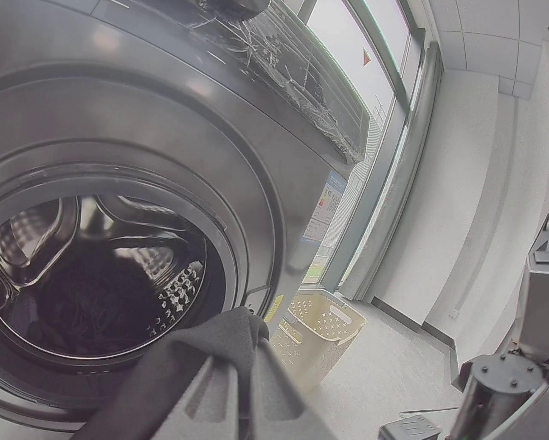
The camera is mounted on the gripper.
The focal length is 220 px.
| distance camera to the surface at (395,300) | 204.3cm |
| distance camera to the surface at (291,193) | 27.0cm |
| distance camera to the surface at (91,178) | 12.1cm |
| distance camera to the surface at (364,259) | 202.2cm |
